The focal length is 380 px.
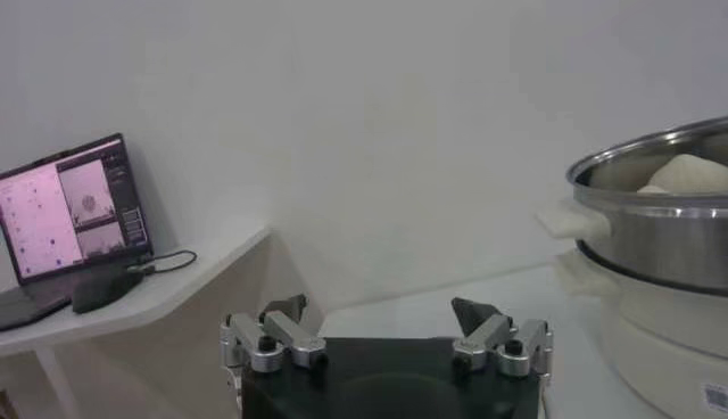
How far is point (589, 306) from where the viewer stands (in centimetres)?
52.4

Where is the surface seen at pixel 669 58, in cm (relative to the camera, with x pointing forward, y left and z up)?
(57.2, -46.9, 23.5)

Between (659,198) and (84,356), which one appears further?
(84,356)

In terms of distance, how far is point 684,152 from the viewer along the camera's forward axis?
42.3cm

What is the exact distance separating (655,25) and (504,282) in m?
0.47

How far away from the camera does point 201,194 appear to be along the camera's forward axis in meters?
0.77

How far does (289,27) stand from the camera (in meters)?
0.67

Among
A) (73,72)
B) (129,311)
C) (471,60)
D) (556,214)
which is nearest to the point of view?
(556,214)

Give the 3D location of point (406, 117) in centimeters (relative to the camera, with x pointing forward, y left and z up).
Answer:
(67.4, -7.3, 16.7)

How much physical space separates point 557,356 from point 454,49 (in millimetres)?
495

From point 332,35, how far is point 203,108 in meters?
0.29

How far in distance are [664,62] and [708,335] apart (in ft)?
1.59

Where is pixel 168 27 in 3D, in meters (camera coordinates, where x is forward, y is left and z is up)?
(0.709, 0.377, 0.350)

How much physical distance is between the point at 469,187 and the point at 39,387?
1139mm

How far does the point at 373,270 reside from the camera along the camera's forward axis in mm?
743

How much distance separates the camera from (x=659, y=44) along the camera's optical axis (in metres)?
0.57

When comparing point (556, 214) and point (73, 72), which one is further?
point (73, 72)

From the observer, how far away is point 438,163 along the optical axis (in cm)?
68.1

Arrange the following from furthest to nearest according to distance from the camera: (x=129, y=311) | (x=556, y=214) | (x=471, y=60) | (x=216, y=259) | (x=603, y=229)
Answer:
(x=471, y=60) → (x=216, y=259) → (x=129, y=311) → (x=556, y=214) → (x=603, y=229)

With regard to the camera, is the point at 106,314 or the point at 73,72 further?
the point at 73,72

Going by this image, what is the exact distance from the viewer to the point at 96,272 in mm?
724

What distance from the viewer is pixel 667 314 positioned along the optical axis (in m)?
0.30

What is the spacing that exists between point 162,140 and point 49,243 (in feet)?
1.10
